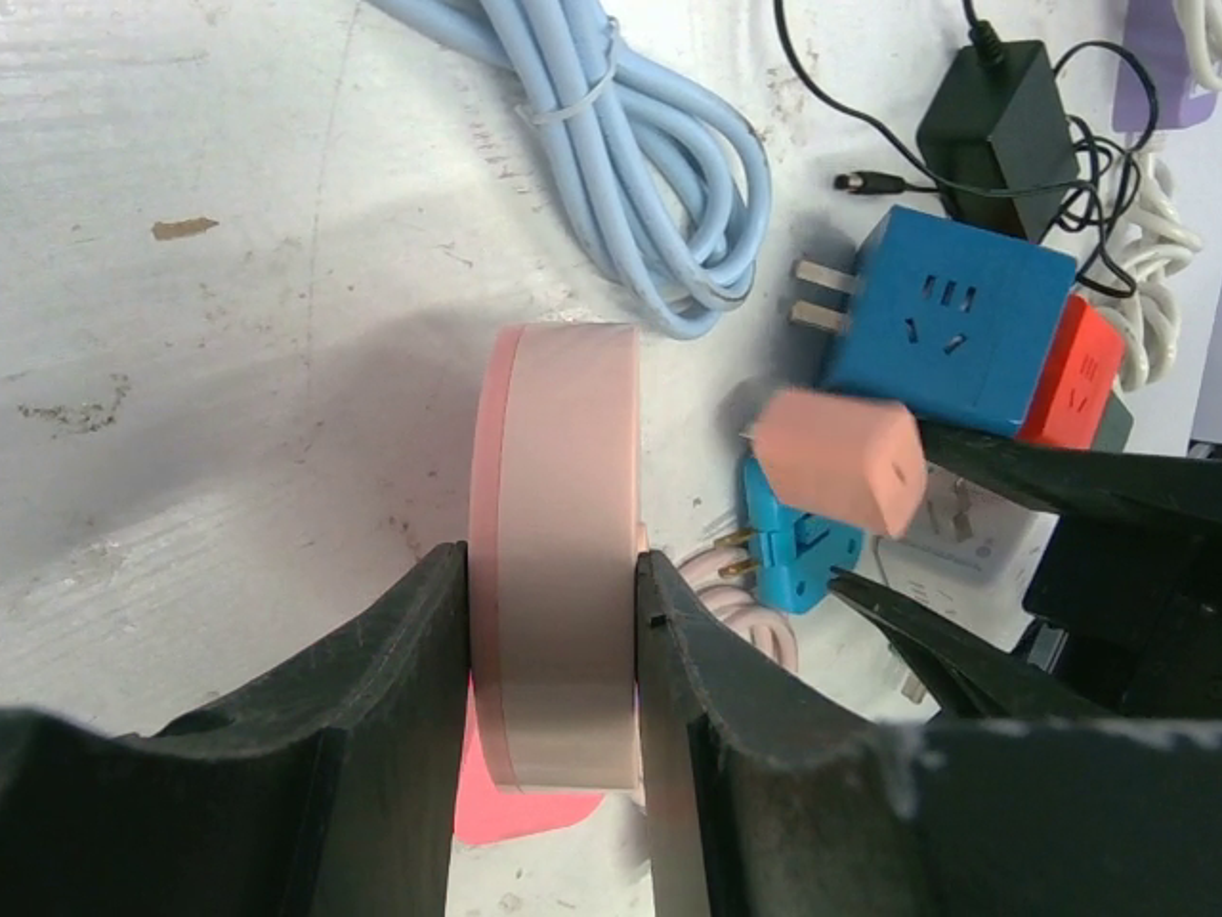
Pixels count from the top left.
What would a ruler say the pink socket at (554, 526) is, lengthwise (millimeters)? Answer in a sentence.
From one end to the other, the pink socket at (554, 526) is roughly 88 mm.
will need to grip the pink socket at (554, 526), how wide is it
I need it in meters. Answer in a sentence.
The breadth of the pink socket at (554, 526) is about 0.027 m.
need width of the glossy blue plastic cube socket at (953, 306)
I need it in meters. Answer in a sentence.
The physical width of the glossy blue plastic cube socket at (953, 306) comes out to 0.062 m.
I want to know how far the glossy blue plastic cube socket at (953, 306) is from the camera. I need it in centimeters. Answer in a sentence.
The depth of the glossy blue plastic cube socket at (953, 306) is 25.8 cm.
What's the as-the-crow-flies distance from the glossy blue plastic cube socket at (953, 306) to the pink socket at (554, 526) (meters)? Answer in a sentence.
Measured in 3D, the distance from the glossy blue plastic cube socket at (953, 306) to the pink socket at (554, 526) is 0.182 m.
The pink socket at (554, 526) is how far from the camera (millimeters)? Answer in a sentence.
The distance between the lens and the pink socket at (554, 526) is 136 mm.
